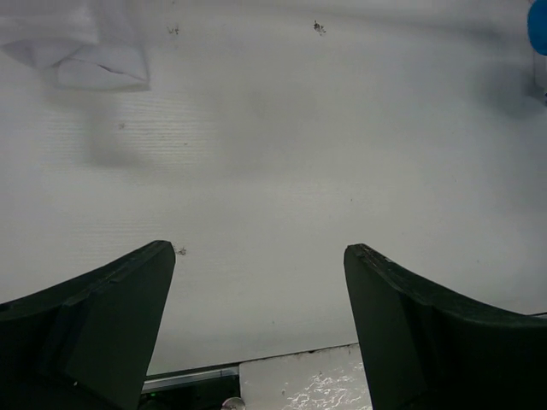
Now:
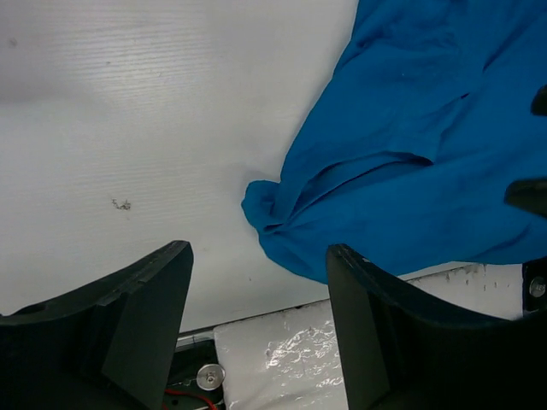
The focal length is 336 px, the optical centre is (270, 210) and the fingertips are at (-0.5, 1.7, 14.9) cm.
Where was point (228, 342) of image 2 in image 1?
[250, 378]
